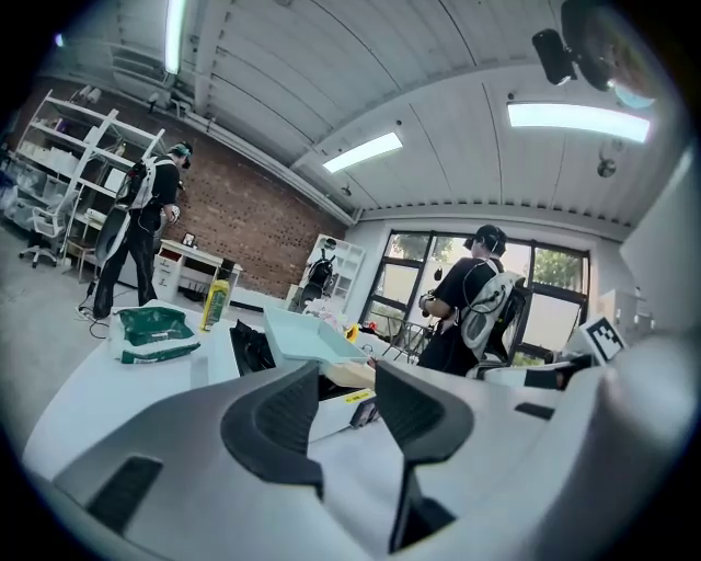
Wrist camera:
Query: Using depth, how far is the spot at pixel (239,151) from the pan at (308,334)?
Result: Around 3.36m.
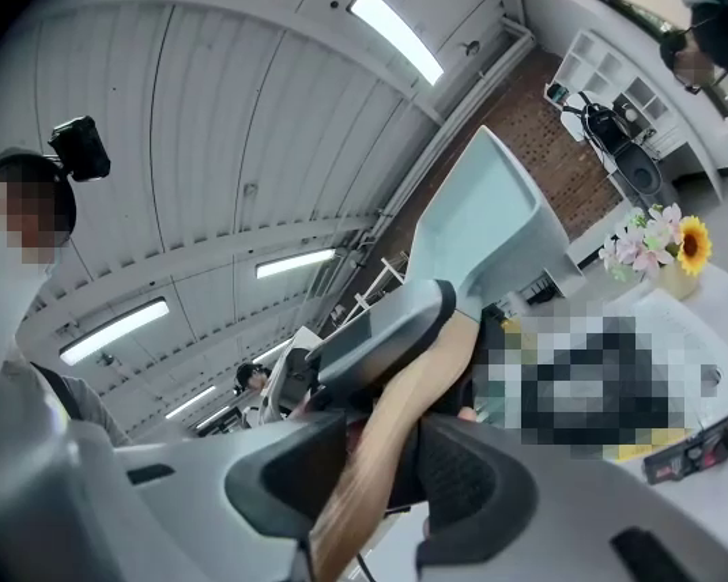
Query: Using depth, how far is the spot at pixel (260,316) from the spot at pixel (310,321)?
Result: Around 1.55m.
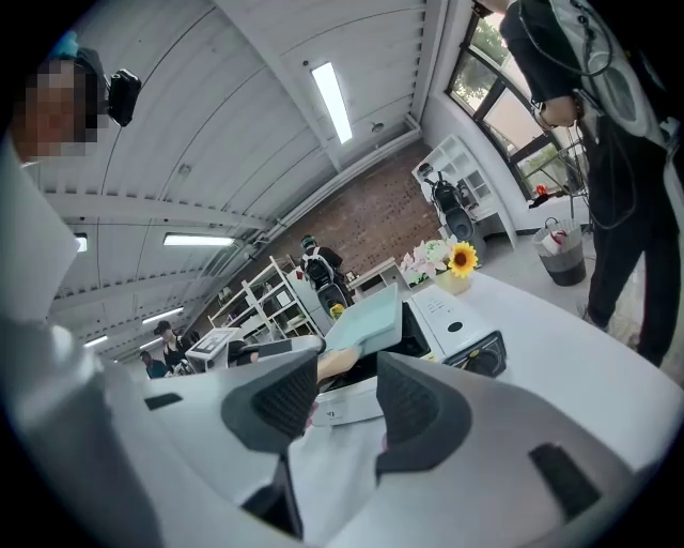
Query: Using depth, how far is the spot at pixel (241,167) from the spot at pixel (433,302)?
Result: Around 2.70m.
